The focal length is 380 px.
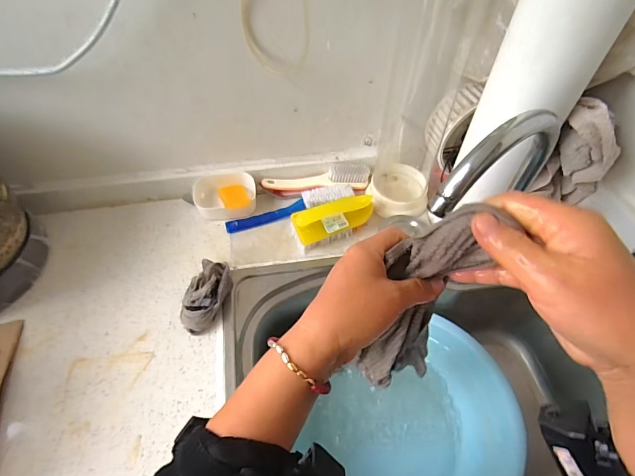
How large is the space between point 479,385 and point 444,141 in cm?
38.3

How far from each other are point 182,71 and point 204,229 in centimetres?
25.2

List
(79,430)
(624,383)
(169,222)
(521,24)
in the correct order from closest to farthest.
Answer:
(624,383)
(521,24)
(79,430)
(169,222)

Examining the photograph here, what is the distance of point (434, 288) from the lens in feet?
1.02

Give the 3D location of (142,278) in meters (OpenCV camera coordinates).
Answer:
(-0.277, 0.064, 0.603)

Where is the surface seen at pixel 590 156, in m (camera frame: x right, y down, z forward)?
(0.359, -0.107, 0.500)

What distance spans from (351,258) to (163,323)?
0.38m

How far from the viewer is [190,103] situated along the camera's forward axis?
0.59m

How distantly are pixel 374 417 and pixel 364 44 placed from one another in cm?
58.1

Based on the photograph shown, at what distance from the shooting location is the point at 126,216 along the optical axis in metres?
0.68

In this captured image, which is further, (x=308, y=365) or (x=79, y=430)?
(x=79, y=430)

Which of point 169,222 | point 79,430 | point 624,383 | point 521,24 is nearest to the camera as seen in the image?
point 624,383

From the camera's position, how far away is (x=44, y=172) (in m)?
0.63

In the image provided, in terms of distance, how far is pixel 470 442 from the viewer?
56.7cm

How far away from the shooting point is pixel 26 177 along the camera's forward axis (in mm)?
632

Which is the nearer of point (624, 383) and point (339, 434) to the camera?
point (624, 383)

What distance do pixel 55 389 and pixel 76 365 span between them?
3.6 cm

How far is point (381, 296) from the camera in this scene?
0.27 m

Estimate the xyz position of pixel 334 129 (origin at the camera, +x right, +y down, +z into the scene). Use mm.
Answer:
(29, -192, 672)

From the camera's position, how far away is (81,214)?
682mm

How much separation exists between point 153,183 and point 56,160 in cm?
14.9

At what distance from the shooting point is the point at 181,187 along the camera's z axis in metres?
0.71

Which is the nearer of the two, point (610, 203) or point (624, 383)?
point (624, 383)
